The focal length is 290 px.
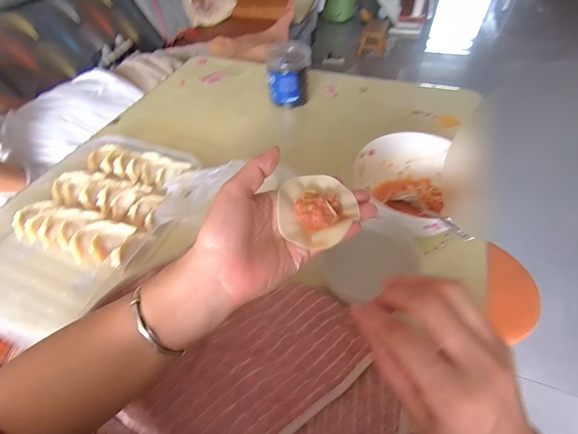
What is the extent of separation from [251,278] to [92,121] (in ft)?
3.042

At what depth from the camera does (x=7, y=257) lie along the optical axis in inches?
15.24

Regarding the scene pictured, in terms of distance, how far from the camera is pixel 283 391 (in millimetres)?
274

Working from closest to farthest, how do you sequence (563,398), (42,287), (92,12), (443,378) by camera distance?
(443,378) → (42,287) → (563,398) → (92,12)

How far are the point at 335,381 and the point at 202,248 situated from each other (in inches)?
7.46

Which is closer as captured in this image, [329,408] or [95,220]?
[329,408]

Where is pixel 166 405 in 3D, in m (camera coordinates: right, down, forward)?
(-0.116, 0.180, 0.277)

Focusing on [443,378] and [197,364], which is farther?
[197,364]

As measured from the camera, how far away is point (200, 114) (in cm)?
62.4

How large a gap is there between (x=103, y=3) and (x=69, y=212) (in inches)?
55.21

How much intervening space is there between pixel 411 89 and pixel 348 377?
0.578 metres

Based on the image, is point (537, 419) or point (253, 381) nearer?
point (253, 381)

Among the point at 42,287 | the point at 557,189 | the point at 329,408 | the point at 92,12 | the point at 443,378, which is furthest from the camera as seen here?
the point at 557,189

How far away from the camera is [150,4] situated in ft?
4.822

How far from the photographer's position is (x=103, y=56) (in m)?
1.208

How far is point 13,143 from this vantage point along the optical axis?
809 millimetres

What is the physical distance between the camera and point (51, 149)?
0.816 meters

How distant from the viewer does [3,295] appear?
356 millimetres

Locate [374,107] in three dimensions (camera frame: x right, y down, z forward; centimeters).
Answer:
(17.6, -22.7, 60.3)

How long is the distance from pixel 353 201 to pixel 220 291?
0.455 feet

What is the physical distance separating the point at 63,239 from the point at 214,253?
305mm

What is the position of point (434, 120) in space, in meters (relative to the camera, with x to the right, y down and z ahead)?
(0.276, -0.183, 0.552)

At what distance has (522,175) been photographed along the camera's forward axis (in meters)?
1.941
